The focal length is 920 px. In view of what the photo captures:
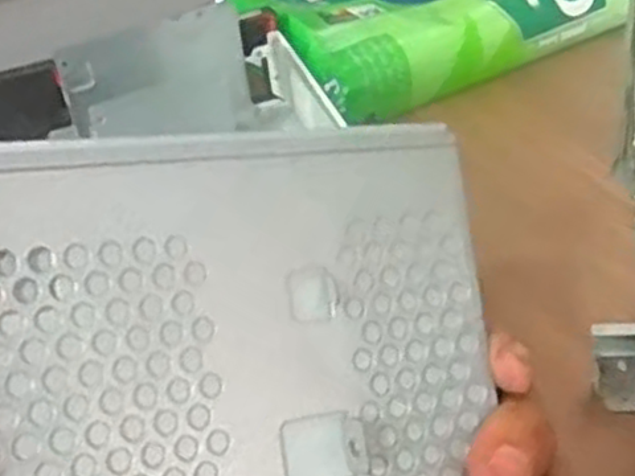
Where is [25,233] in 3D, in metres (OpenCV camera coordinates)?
(-0.057, -0.001, 0.178)

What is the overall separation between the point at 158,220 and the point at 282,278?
30 mm

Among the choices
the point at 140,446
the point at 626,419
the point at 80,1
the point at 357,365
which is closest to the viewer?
the point at 140,446

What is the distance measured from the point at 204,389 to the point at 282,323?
2.2cm

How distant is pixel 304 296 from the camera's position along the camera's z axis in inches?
7.94

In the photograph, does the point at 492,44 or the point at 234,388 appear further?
the point at 492,44

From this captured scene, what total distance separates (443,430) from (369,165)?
0.208 feet

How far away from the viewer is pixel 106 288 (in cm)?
18.4

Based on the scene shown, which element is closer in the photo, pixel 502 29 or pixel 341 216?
pixel 341 216

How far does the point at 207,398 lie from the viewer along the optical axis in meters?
0.19

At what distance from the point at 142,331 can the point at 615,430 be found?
1.323 ft

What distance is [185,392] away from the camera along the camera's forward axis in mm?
188

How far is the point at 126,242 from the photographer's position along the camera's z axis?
0.613 feet

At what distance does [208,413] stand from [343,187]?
0.06 metres

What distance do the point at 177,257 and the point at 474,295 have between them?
72mm

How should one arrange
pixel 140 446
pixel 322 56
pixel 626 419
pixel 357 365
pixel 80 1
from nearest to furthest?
pixel 140 446
pixel 357 365
pixel 626 419
pixel 322 56
pixel 80 1

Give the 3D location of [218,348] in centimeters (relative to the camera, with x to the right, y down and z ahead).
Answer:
(-2.1, 2.3, 19.2)

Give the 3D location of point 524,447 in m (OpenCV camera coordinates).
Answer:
(0.047, 0.047, 0.206)

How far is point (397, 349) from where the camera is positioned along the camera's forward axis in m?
0.21

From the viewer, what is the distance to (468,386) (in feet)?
0.71

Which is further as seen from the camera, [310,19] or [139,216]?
[310,19]

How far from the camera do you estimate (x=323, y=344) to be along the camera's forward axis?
0.664 ft

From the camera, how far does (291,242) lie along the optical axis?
0.20 metres
